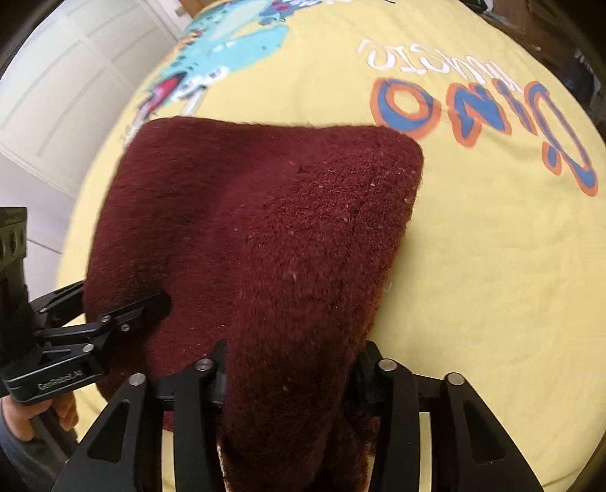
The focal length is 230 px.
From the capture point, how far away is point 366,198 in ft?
0.283

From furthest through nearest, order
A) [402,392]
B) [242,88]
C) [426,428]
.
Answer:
[242,88]
[426,428]
[402,392]

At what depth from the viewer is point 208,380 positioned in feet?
0.230

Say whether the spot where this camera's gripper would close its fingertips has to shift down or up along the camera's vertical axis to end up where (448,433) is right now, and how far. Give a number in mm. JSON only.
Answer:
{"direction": "down", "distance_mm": 17}

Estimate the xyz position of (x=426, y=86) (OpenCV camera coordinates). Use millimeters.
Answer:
(153, -207, 194)

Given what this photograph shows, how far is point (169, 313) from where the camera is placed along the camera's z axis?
12.6 centimetres

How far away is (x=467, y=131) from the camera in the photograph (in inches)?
6.52

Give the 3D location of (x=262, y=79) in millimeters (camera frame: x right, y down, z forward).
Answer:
(-57, -278, 283)

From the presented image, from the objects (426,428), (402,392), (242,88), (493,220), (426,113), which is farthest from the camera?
(242,88)

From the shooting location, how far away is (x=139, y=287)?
12.9cm

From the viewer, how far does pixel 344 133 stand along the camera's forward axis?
0.116m

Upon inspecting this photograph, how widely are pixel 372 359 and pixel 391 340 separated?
0.259ft

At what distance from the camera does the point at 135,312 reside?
121 millimetres

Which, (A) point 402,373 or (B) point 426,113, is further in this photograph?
(B) point 426,113

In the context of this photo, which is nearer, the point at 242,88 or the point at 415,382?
the point at 415,382

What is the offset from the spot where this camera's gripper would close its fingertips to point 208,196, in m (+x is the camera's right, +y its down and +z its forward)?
(-0.059, -0.076, 0.008)

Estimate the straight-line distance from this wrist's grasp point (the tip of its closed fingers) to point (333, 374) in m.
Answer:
0.059

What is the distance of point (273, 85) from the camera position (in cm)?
26.8

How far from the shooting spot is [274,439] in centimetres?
6.2

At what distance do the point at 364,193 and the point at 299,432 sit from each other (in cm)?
9.2

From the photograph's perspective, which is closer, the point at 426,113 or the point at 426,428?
the point at 426,428

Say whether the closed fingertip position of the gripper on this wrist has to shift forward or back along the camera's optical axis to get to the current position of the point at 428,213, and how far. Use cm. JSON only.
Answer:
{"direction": "forward", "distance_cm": 3.5}

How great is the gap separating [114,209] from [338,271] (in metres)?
0.164

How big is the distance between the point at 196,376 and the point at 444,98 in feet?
1.064

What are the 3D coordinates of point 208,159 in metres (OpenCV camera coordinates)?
(-0.063, -0.069, 0.144)

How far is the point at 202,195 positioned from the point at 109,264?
3.37 inches

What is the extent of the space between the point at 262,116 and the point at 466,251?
0.862ft
